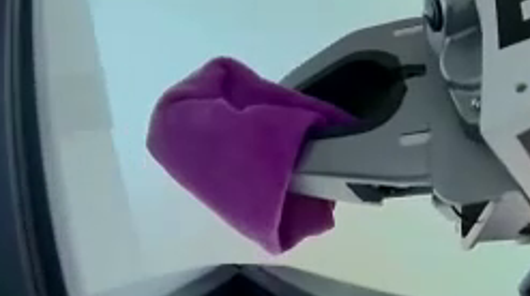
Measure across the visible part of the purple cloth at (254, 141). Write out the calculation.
Actual size ≈ 7.1 cm
Opposite edges: (220, 217), (280, 86)
Size in pixels = √((280 - 220)² + (217 - 86)²) = 144 px
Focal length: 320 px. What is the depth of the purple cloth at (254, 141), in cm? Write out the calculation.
Distance = focal length · actual size / size in pixels = 320 · 7.1 / 144 = 15.8 cm
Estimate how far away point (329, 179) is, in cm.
13.0
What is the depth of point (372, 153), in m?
0.122
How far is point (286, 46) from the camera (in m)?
0.346
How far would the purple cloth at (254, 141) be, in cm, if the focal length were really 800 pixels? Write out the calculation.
Distance = focal length · actual size / size in pixels = 800 · 7.1 / 144 = 39.4 cm
